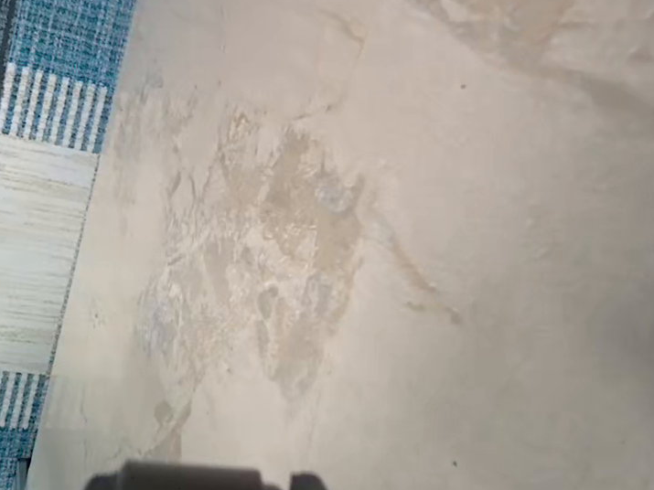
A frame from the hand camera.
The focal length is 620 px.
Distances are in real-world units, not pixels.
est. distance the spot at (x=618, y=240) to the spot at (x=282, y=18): 17.9 centimetres
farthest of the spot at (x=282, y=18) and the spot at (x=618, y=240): The spot at (x=282, y=18)
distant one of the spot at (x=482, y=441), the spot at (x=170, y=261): The spot at (x=170, y=261)
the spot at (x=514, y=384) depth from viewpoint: 14.9 centimetres
